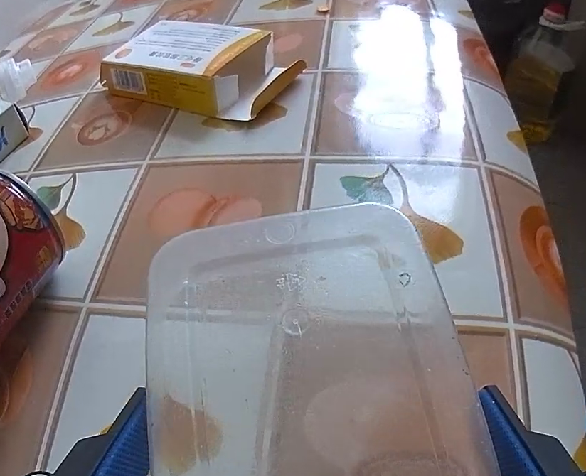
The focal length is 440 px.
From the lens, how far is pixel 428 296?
0.11 metres

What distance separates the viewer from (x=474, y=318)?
0.17m

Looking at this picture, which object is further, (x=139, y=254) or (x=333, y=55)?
(x=333, y=55)

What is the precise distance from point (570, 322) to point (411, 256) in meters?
0.12

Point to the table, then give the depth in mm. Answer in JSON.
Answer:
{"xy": [381, 113], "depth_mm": 261}

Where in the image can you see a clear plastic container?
(324,440)

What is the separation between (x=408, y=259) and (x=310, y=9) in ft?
1.13

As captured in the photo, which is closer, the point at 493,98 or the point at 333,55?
the point at 493,98

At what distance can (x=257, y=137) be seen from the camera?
0.26 metres

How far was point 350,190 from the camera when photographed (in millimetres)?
220

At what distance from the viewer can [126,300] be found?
0.19m

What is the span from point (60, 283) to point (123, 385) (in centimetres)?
7.3

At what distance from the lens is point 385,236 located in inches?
4.85

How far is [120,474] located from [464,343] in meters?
0.13

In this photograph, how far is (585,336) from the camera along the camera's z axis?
0.62 meters

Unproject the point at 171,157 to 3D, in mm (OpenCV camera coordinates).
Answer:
(-73, -49, 254)

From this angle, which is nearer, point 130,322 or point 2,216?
point 2,216

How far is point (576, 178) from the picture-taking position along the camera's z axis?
0.84 m

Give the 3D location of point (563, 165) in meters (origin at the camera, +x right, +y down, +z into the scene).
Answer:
(0.623, -0.184, 0.872)
